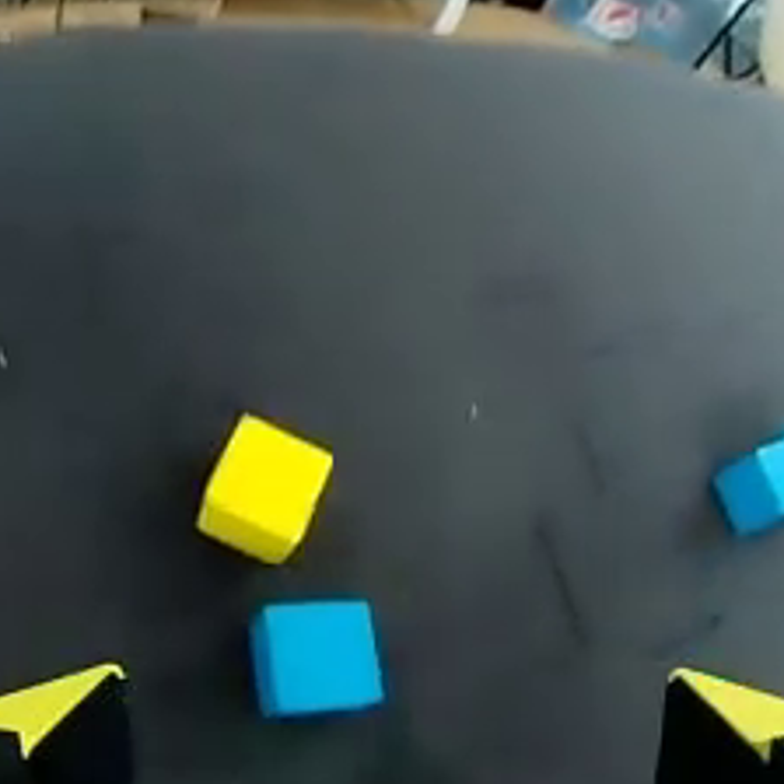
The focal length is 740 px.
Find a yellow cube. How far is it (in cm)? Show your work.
Pixel: (264, 484)
Opposite edges: (213, 466), (314, 516)
Size in the image = √((314 - 213)² + (516 - 466)²) = 113 px
True size ≈ 3.2 cm
Depth = focal length × true size / size in the image = 740 × 3.2 / 113 = 21.0 cm
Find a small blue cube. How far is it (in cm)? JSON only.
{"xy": [313, 656], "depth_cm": 19.1}
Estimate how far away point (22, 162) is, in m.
0.265
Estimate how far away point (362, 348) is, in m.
0.277
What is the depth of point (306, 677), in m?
0.188
